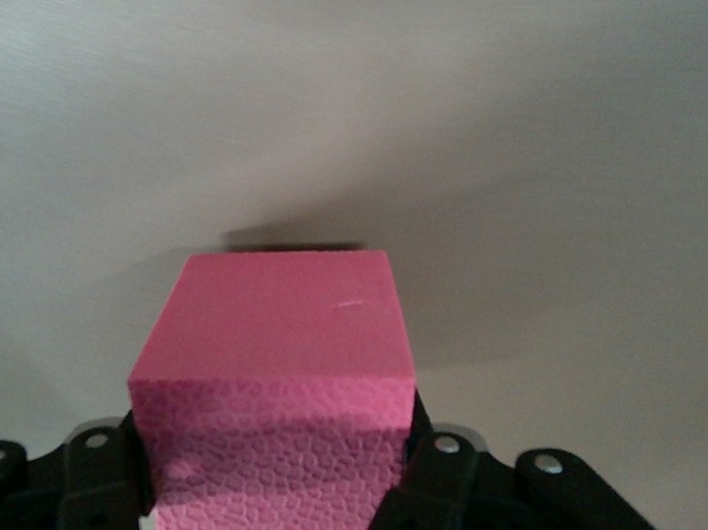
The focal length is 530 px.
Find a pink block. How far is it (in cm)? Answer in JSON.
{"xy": [274, 378], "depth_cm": 10.9}
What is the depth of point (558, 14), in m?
0.146
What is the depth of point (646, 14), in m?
0.146
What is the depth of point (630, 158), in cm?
16.2
